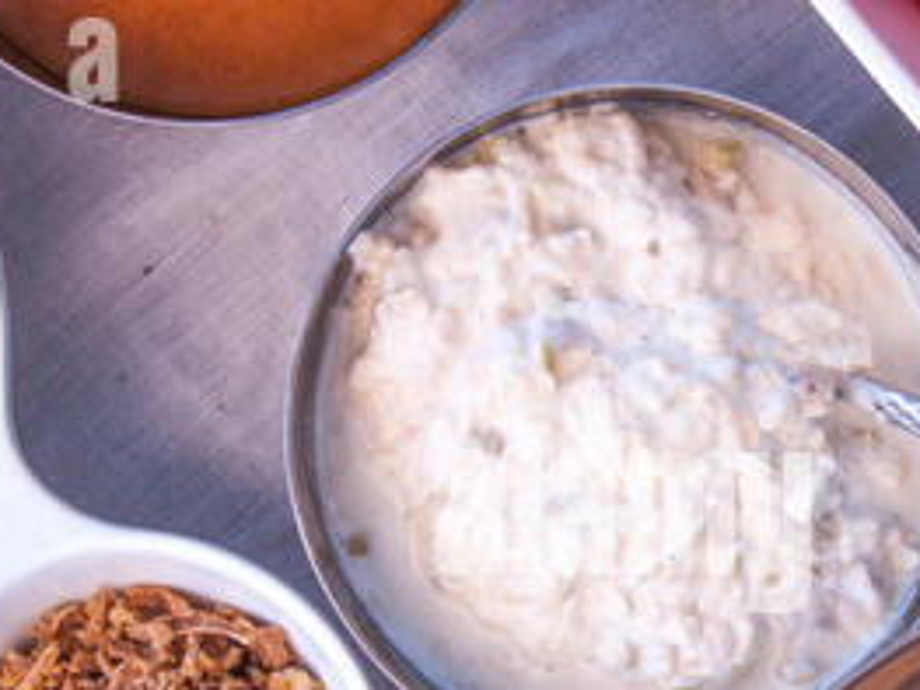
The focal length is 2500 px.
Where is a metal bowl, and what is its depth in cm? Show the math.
Pixel: (327, 352)
Edge pixels: (334, 597), (914, 239)
Apparent span = sqrt((914 - 334)^2 + (597 - 239)^2) = 682 px
True span: about 13.5 cm
Depth = focal length * true span / apparent span = 2500 * 13.5 / 682 = 49.5 cm
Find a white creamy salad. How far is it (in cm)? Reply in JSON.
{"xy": [627, 432], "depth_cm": 47.7}
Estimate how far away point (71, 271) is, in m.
0.524
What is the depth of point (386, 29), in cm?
49.3
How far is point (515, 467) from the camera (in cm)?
48.4
